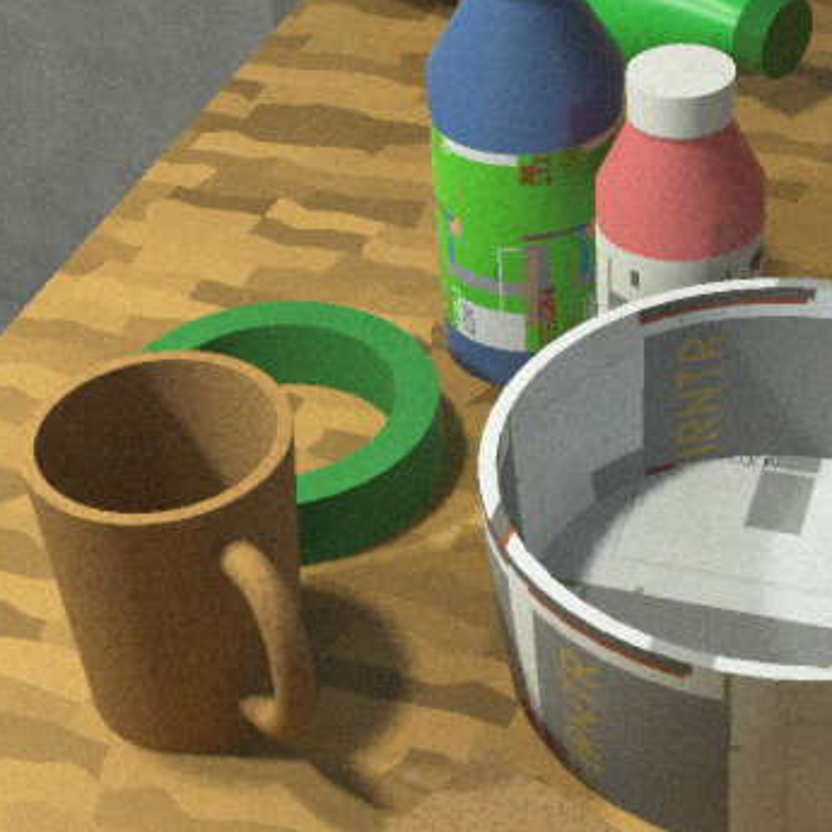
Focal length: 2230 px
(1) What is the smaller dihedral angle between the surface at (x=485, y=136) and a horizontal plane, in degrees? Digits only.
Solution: 90
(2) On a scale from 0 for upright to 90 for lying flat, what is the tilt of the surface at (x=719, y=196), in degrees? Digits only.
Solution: 26
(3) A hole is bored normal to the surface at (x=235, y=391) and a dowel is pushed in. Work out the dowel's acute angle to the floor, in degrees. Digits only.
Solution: 4
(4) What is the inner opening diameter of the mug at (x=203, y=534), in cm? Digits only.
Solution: 6.2
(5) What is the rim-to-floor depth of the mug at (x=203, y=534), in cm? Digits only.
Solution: 8.0
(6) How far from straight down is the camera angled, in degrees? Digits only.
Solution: 52
